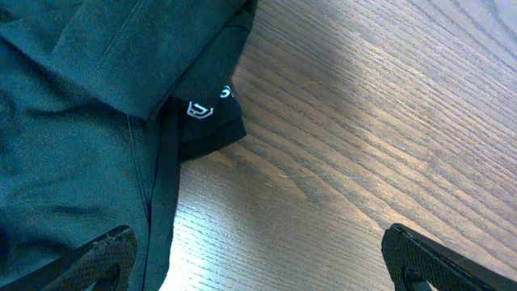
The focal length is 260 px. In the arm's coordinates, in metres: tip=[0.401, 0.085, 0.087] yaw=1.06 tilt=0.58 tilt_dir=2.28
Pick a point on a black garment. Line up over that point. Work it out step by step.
Black garment: at (119, 106)
Spot straight below the gripper: (229, 203)
Error right in the image ≈ -0.068 m
Error up in the image ≈ 0.060 m
Image right, in the arm's axes = (cos(yaw), sin(yaw)) = (cos(1.06), sin(1.06)) = (0.489, 0.872)
Image up, in the arm's axes = (-sin(yaw), cos(yaw)) = (-0.872, 0.489)
Move = error right × image right + error up × image up = -0.068 × (0.489, 0.872) + 0.060 × (-0.872, 0.489) = (-0.086, -0.030) m
Goal = tip + move = (0.401, 0.085) + (-0.086, -0.030) = (0.315, 0.055) m
Length of the move = √((-0.086)² + (-0.030)²) = 0.091 m
Already lined up (within 0.02 m)? 0.091 ≥ 0.02, so no
